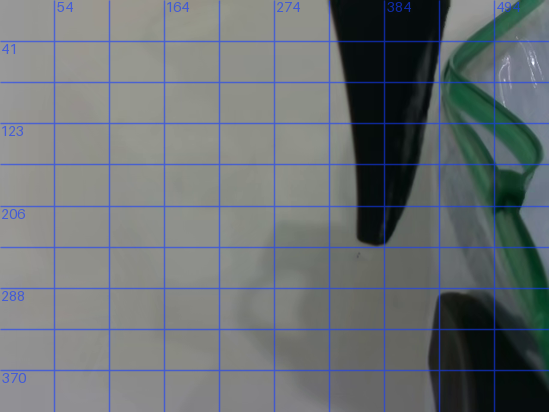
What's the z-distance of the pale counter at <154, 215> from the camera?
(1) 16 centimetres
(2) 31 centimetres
2
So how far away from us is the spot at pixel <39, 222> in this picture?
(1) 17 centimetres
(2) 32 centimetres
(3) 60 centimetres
2
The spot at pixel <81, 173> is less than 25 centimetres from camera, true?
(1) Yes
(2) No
2
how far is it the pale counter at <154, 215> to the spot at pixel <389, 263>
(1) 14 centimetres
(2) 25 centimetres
1
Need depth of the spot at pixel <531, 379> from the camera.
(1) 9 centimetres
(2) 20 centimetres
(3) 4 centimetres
1
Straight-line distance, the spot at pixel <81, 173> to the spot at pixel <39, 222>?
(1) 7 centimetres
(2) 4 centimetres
2
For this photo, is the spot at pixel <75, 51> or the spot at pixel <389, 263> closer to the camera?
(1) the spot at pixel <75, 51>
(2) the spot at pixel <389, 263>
2
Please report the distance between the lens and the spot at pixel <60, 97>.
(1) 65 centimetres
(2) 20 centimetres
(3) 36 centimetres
3
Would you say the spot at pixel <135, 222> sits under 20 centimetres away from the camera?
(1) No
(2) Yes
1
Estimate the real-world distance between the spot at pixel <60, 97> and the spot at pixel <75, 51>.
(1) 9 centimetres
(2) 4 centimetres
2
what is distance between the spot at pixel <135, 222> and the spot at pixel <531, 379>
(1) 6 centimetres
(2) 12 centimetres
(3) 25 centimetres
3
